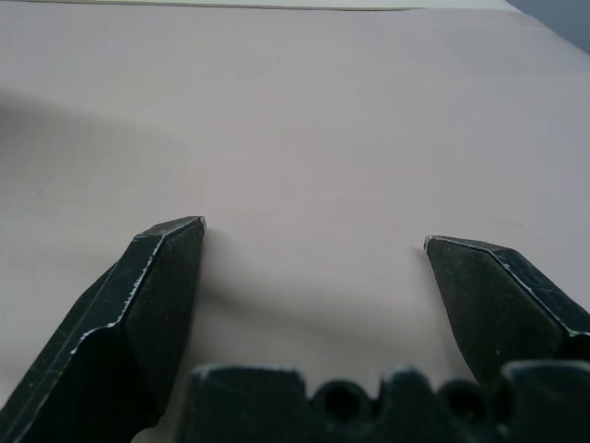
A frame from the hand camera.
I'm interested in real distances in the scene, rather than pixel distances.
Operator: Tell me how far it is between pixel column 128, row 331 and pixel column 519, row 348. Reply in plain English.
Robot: Pixel column 128, row 331 and pixel column 519, row 348 sit about 6.8 cm from each other.
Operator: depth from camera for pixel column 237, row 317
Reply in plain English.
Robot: Pixel column 237, row 317 has a depth from the camera of 9.1 cm.
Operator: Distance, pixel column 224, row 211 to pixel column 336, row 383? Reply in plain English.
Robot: The estimated distance from pixel column 336, row 383 to pixel column 224, row 211 is 6.5 cm.
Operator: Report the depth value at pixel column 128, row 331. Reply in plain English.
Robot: The camera's distance to pixel column 128, row 331 comes out to 5.7 cm.
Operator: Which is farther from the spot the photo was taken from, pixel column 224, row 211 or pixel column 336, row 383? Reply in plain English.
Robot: Between pixel column 224, row 211 and pixel column 336, row 383, the greater distance from the camera belongs to pixel column 224, row 211.
